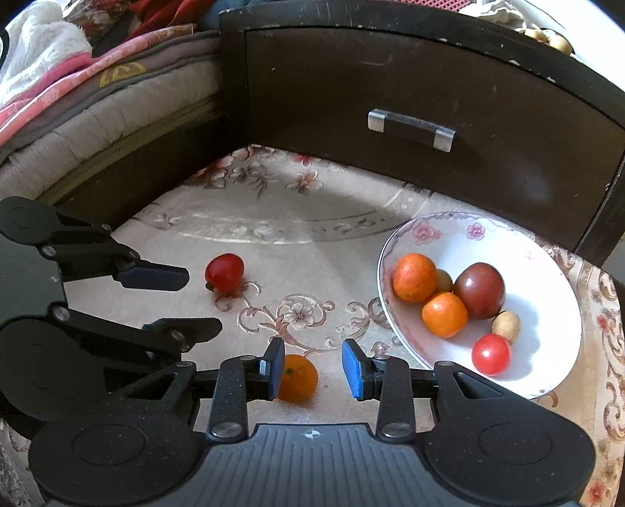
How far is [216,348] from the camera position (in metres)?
0.203

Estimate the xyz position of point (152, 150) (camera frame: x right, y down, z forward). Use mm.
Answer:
(-219, -168, 321)

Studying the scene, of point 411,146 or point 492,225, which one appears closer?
point 492,225

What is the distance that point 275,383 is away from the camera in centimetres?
10.1

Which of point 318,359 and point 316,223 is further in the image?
point 316,223

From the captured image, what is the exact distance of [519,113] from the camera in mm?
191

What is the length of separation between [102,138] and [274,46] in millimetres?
234

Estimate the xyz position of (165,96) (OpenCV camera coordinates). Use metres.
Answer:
(-0.198, -0.238, 0.295)

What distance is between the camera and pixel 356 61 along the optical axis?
24.3cm

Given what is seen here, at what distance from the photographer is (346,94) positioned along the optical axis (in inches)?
10.90

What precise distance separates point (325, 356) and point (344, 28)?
1.048ft

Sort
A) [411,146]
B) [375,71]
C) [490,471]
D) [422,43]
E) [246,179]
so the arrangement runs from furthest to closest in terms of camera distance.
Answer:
[246,179] → [411,146] → [375,71] → [422,43] → [490,471]

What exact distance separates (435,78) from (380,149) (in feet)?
0.357

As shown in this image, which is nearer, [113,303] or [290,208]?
[113,303]

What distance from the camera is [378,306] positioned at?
228 mm

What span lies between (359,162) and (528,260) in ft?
0.723

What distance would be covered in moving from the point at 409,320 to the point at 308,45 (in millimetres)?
308

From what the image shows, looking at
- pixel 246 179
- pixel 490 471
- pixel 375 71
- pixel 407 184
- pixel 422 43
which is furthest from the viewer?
pixel 246 179

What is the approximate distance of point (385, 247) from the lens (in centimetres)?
22.2

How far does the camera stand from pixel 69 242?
11.8 centimetres

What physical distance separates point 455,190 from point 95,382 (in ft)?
1.117

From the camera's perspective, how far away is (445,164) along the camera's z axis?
0.273m

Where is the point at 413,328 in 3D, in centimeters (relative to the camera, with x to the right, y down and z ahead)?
(7.0, 3.8, 19.2)
